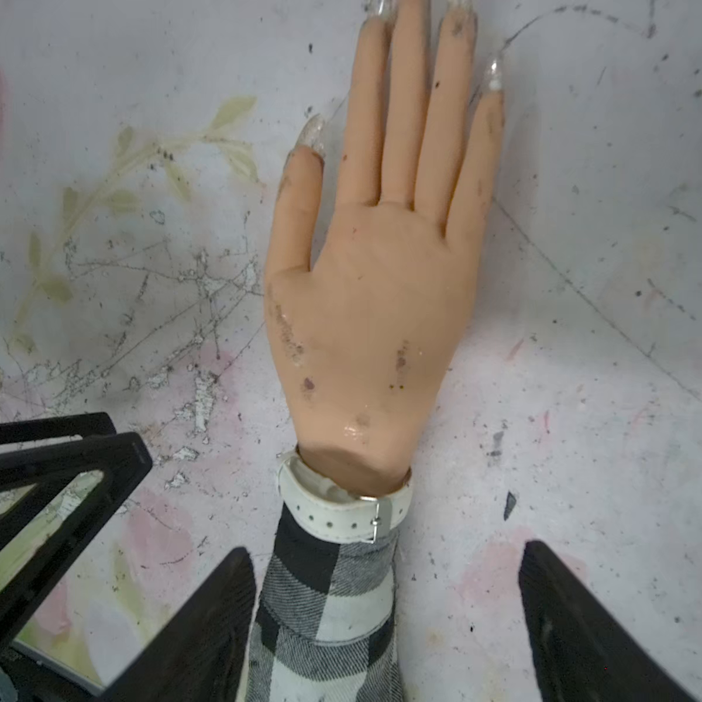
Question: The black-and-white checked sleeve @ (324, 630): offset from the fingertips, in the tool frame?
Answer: In the end effector's own frame, reaching the black-and-white checked sleeve @ (324, 630) takes a move of 2.3 centimeters left, 6.9 centimeters down and 2.5 centimeters forward.

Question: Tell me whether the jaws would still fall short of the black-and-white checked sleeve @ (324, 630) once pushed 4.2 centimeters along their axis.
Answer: no

